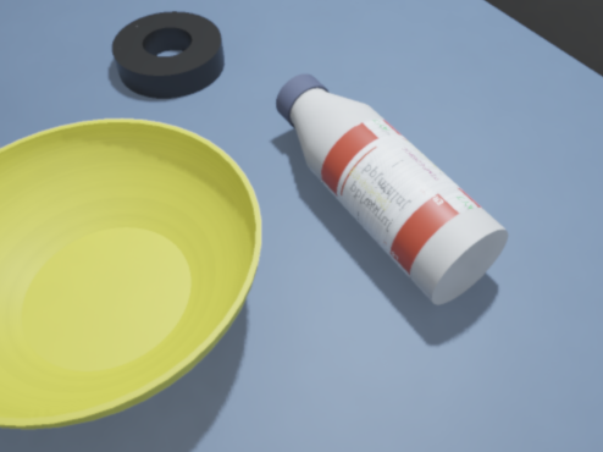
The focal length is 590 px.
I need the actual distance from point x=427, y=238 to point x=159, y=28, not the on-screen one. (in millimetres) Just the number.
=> 246
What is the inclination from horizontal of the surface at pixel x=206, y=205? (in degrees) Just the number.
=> 45
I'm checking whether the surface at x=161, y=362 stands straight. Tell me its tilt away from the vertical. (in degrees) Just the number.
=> 51
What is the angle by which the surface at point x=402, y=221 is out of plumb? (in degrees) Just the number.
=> 41
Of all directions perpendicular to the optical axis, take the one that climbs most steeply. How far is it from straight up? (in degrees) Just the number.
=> 53
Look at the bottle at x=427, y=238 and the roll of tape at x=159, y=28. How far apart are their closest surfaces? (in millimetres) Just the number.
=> 65
